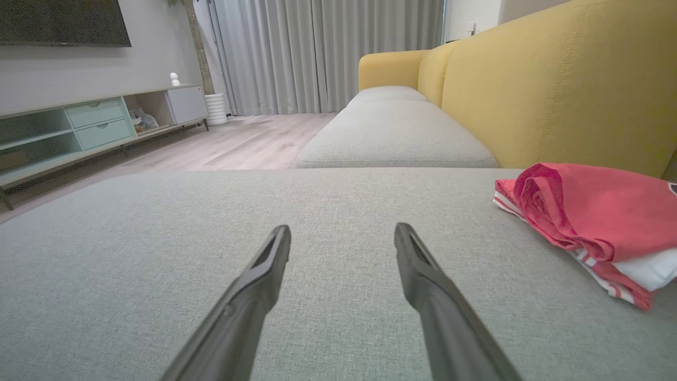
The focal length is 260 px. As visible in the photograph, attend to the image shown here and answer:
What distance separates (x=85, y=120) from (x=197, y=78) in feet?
5.79

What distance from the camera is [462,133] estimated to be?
2.599 ft

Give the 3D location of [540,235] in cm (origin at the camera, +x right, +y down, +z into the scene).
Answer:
(21.3, 2.5, 27.0)

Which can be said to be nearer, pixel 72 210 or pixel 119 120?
pixel 72 210

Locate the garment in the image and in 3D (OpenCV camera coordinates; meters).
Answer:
(587,223), at (0.223, 0.011, 0.226)

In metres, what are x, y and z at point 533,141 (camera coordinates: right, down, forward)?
(0.433, -0.156, 0.566)

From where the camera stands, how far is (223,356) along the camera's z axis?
0.186 feet

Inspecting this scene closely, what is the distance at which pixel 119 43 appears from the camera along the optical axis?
210.4 centimetres

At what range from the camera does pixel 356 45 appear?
323.5 cm

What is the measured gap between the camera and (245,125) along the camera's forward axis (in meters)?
3.14

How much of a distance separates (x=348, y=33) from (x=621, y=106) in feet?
11.14

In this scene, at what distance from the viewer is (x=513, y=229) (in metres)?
0.28

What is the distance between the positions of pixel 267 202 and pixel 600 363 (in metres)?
0.35

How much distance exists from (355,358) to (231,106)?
14.096 feet

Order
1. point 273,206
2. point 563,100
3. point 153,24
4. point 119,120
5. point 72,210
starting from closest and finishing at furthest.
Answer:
point 273,206
point 72,210
point 563,100
point 119,120
point 153,24

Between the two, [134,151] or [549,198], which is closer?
[549,198]

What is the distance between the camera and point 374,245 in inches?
10.56

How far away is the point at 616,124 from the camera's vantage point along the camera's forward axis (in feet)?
1.60
